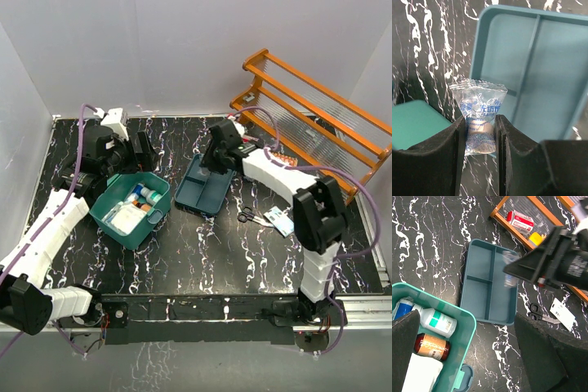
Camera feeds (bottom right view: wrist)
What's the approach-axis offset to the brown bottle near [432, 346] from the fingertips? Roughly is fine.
It's 5 centimeters.
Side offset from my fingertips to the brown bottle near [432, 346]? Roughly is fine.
Looks like 7 centimeters to the left.
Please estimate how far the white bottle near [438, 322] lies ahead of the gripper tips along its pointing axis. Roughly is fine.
9 centimeters.
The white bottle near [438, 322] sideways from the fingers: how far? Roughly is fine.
Looks like 6 centimeters to the left.
